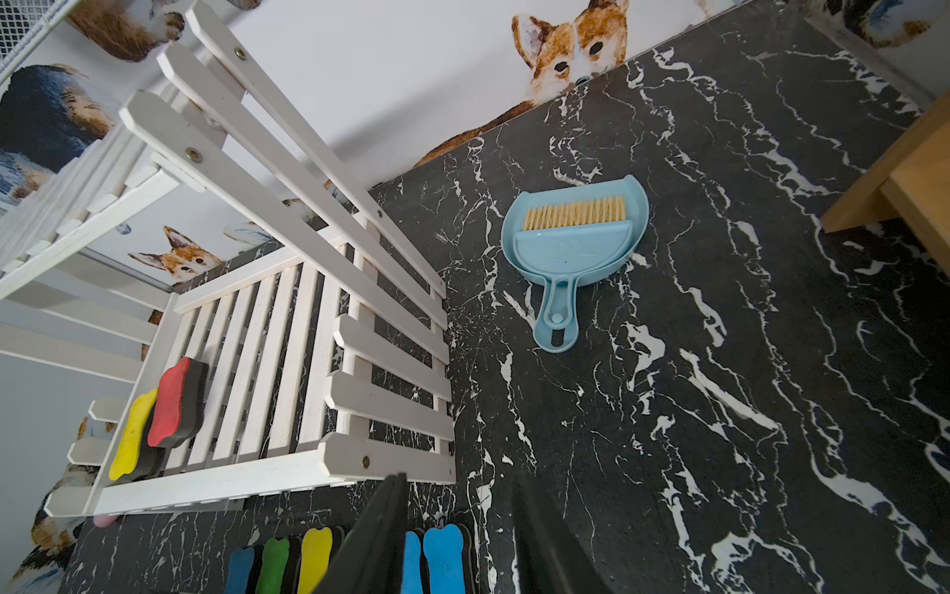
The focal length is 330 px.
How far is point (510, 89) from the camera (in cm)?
49.0
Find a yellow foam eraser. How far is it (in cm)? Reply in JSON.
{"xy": [126, 454], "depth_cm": 29.4}
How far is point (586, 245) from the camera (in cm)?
33.5
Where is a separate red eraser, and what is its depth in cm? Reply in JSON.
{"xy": [179, 405], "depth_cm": 29.0}
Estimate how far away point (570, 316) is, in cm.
29.2
